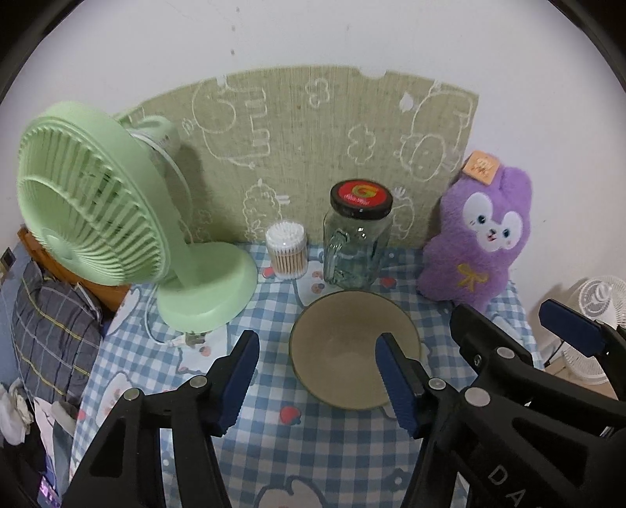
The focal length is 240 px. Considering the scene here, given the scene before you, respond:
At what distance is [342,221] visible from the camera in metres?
0.257

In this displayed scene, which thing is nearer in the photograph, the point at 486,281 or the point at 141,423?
the point at 141,423

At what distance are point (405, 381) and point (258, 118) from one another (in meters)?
0.310

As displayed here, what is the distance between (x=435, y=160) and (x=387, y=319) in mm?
218

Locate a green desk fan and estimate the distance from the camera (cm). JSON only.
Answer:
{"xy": [117, 226], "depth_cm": 12.0}

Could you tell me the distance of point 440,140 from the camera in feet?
0.805

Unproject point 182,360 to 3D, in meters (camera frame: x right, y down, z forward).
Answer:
(-0.176, 0.115, 0.267)

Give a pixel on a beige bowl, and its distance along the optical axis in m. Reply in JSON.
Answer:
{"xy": [344, 344], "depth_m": 0.255}

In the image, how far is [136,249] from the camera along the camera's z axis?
0.145 metres

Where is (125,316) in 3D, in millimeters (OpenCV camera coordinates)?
(-320, 73, 305)

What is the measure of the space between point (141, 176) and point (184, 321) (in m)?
0.233

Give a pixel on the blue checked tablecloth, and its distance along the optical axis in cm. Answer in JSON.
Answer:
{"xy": [274, 441], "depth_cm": 20.8}

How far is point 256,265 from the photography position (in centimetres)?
37.6

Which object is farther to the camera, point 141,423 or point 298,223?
point 298,223

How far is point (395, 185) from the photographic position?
30.6 centimetres

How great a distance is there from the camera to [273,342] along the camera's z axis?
0.289 m

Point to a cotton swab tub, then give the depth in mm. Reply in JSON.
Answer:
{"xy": [286, 249], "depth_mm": 310}

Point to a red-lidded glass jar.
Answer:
(357, 233)

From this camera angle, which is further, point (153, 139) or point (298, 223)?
point (298, 223)

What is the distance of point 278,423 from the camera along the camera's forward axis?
22.2 centimetres

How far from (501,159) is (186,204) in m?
0.502

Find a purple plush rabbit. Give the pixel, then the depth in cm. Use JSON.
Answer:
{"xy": [477, 242], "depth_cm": 24.4}

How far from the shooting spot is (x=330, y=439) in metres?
0.210
